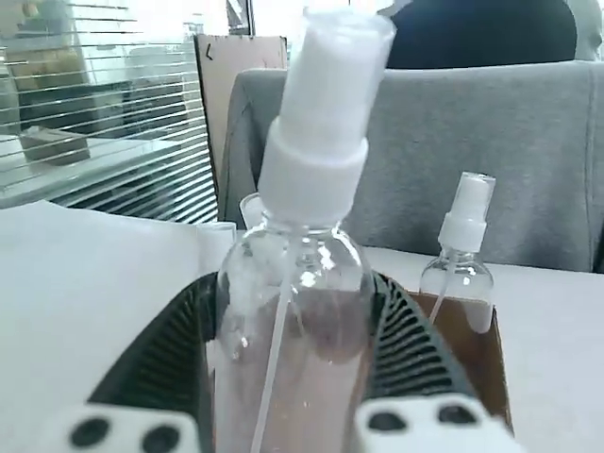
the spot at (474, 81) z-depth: 42.0 cm
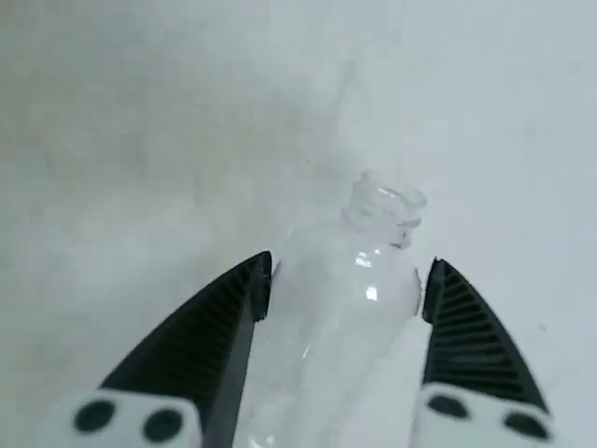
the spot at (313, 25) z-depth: 14.5 cm
